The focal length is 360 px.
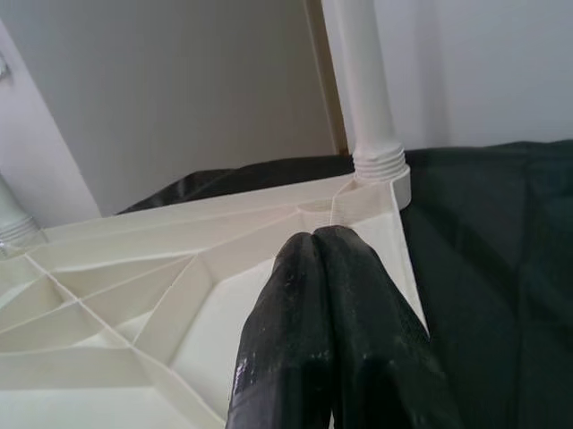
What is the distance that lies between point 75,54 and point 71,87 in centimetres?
7.5

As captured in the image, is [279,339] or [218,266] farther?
[218,266]

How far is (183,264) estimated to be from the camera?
0.33 m

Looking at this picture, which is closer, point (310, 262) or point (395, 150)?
point (310, 262)

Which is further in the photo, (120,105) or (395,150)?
(120,105)

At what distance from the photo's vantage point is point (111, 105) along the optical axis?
2.865ft

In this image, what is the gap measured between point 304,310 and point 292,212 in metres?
0.32

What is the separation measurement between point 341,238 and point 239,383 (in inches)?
1.55

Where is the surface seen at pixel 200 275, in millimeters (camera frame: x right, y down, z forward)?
(-80, 58, 330)

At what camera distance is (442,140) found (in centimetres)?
56.6

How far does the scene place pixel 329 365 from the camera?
58 mm

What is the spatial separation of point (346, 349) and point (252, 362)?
0.052 feet

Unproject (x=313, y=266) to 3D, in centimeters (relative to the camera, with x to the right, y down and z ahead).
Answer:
(0.5, 1.1, 7.3)

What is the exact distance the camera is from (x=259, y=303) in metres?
0.07

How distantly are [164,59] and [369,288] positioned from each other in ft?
3.13

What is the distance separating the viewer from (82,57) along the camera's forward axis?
82.4cm

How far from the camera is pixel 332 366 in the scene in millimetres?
59

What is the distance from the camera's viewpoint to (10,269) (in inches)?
17.89

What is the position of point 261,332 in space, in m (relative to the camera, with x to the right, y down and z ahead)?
(-0.005, 0.021, 0.063)

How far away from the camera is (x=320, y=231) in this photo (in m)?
0.09

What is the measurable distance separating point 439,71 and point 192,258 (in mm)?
440

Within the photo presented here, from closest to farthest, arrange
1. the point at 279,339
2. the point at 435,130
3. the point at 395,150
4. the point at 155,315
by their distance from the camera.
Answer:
1. the point at 279,339
2. the point at 155,315
3. the point at 395,150
4. the point at 435,130

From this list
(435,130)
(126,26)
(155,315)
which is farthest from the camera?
(126,26)
